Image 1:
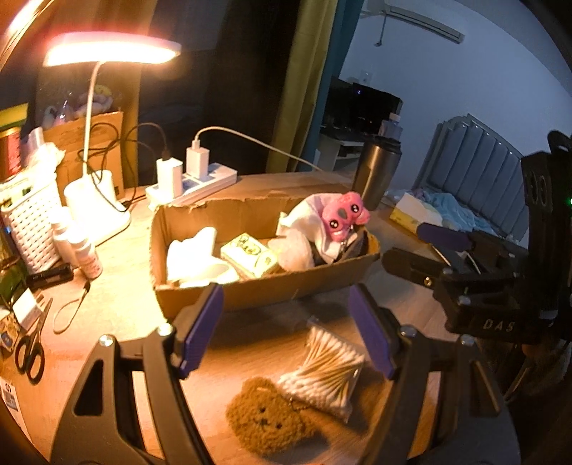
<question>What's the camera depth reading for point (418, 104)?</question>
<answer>roughly 149.7cm</answer>
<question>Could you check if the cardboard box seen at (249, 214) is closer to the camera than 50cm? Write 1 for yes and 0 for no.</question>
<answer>1</answer>
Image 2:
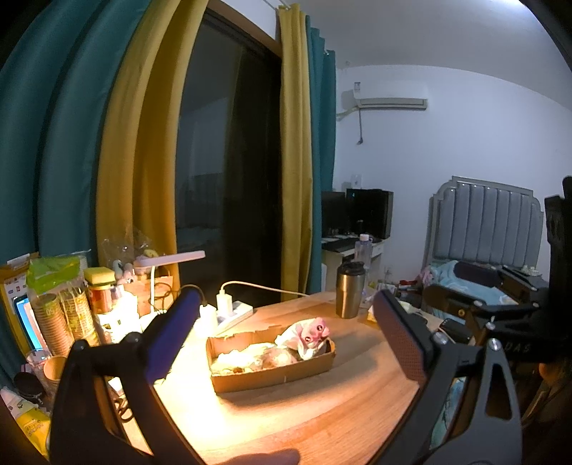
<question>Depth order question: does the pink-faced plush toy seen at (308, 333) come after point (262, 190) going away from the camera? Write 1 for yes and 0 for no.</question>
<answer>0</answer>
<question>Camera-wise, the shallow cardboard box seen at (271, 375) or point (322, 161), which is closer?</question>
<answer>the shallow cardboard box seen at (271, 375)</answer>
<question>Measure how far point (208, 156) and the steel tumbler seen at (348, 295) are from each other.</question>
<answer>roughly 89.1cm</answer>
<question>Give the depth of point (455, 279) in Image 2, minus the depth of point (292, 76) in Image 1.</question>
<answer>54.1cm</answer>
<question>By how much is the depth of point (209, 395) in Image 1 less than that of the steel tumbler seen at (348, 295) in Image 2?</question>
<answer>46.3cm</answer>
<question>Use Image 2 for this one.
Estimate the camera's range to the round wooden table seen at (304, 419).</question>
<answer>roughly 28.1cm</answer>
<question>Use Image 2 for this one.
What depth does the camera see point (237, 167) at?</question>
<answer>roughly 117.2cm</answer>
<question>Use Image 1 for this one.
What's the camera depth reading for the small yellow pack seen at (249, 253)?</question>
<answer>roughly 26.1cm</answer>
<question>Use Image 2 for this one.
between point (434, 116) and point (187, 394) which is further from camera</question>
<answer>point (434, 116)</answer>
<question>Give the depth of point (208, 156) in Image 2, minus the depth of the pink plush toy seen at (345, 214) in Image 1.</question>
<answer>71.7cm</answer>
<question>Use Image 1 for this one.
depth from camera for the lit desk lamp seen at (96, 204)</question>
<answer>roughly 24.1cm</answer>
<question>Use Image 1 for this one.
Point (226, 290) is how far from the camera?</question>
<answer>roughly 18.0cm</answer>
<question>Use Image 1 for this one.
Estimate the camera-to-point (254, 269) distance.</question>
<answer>roughly 24.8cm</answer>
